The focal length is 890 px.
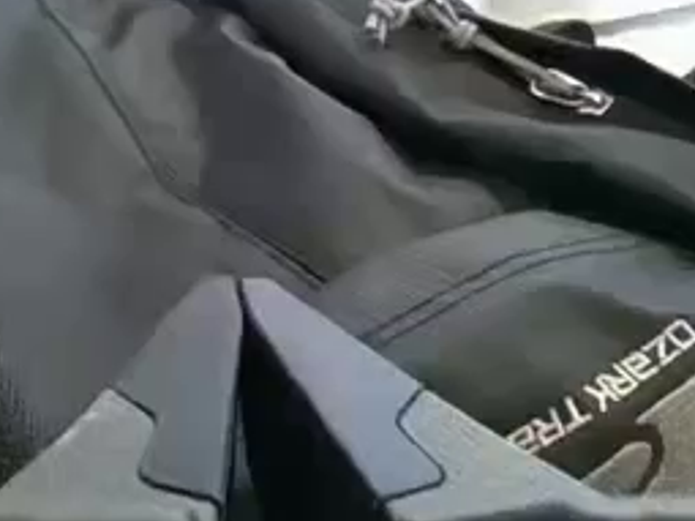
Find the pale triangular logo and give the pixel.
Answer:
[658,424]

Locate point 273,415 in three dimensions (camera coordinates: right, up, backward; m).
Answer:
(-0.007, -0.015, -0.086)

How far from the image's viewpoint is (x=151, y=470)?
0.201ft

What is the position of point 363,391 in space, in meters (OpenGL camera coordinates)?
(0.001, -0.011, -0.077)

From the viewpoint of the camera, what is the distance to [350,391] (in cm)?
7.7

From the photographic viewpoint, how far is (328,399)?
0.246ft

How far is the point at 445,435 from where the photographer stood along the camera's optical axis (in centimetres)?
7.1

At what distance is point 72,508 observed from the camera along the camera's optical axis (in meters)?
0.04

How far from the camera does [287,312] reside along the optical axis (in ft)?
0.31

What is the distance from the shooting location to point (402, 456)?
6.7cm

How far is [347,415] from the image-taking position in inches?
2.85
